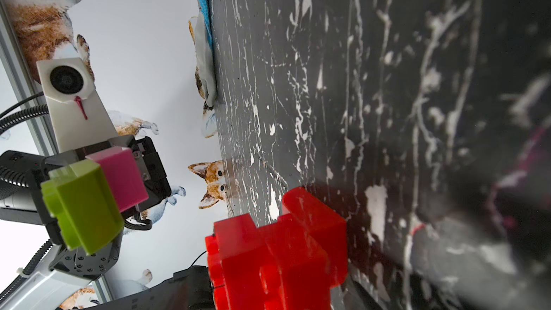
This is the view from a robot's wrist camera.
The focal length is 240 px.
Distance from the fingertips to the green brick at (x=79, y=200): 0.099 m.
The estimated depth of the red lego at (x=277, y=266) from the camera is 0.088 m.
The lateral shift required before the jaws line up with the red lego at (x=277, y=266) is 0.003 m right.
